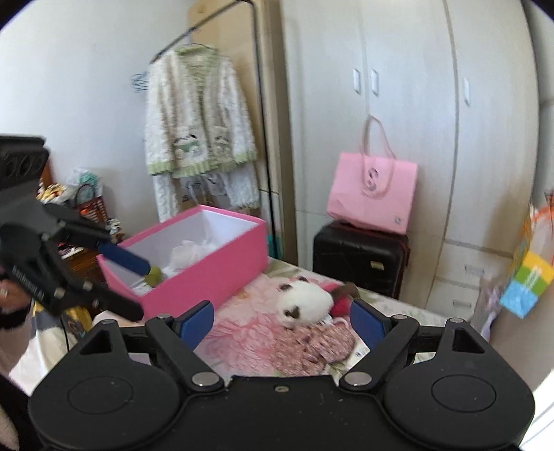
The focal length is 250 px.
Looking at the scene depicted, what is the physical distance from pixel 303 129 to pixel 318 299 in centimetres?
88.8

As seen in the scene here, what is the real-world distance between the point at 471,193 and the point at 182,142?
47.89 inches

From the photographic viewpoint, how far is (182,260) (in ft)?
1.754

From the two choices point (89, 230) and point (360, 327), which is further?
point (89, 230)

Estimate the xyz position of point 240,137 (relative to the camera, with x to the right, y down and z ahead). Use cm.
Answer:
(-19.9, -53.9, 119.0)

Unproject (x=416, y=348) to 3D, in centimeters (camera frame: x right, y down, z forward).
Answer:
(5.0, 3.8, 8.2)

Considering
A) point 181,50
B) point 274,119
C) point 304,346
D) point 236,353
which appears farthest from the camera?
point 274,119

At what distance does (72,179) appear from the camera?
3.617 ft

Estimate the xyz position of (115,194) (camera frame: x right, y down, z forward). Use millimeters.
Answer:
(-1069, -342, 1397)

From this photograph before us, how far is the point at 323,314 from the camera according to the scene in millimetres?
378

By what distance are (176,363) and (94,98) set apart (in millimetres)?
1755

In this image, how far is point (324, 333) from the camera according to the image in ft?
1.121

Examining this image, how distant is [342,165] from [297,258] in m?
0.674

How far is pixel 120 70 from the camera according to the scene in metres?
1.099

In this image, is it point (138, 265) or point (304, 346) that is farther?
point (304, 346)

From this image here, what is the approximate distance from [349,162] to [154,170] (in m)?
0.817

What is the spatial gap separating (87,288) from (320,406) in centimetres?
17.0

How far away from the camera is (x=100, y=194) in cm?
125.3

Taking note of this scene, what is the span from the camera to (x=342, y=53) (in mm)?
784

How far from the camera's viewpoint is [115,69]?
3.511 ft

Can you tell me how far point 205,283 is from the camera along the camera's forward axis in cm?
40.8

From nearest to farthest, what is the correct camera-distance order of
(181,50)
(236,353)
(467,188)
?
(236,353) → (467,188) → (181,50)

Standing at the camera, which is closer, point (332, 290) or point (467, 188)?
point (332, 290)
